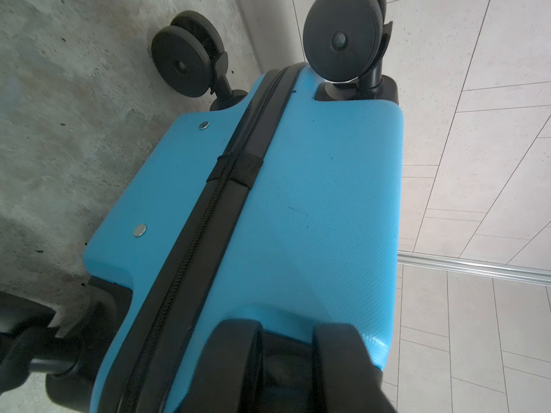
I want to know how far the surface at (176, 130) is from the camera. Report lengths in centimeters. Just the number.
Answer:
21.9
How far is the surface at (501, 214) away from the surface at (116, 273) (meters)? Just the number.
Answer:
0.783
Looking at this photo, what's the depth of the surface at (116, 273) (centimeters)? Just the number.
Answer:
14.9
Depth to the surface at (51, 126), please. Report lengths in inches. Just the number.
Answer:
6.8
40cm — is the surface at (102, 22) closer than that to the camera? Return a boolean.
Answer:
true
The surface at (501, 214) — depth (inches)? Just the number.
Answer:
22.0
